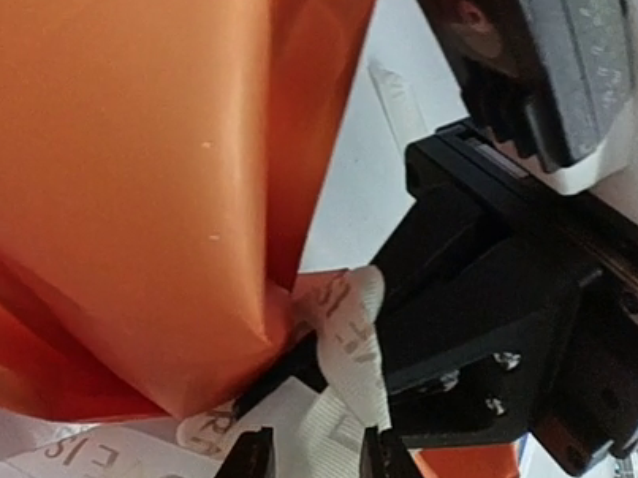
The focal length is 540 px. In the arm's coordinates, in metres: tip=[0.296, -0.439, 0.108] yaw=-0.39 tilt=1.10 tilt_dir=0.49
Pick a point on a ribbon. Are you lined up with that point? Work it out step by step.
Ribbon: pixel (331, 462)
Where the gripper would land if it went straight down: (196, 423)
Offset right in the image ~ 0.003 m
Offset up in the image ~ -0.004 m
Image right, in the arm's axes = (cos(yaw), sin(yaw)) = (cos(-0.39), sin(-0.39)) = (0.925, -0.380)
Image up, in the arm's axes = (-sin(yaw), cos(yaw)) = (0.380, 0.925)
Move = offset right * image right + offset up * image up = 0.003 * (0.925, -0.380) + (-0.004) * (0.380, 0.925) = (0.001, -0.005) m
New position = tip + move = (0.296, -0.439) + (0.001, -0.005) = (0.297, -0.444) m
Distance to move = sqrt(0.001**2 + (-0.005)**2) = 0.005 m
Lined up (within 0.02 m)? 0.005 < 0.02, so yes
